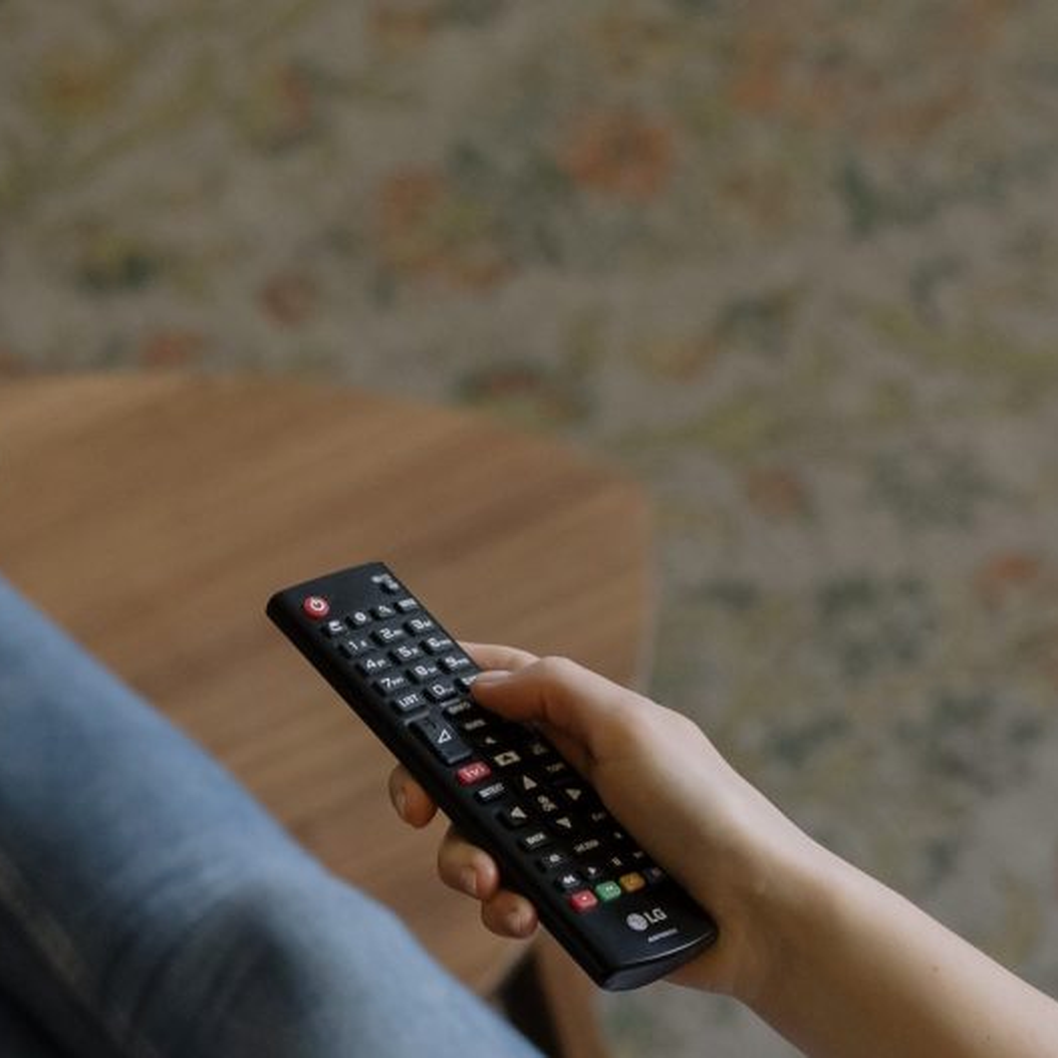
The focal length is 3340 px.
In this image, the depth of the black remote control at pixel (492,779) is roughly 84.5 cm.
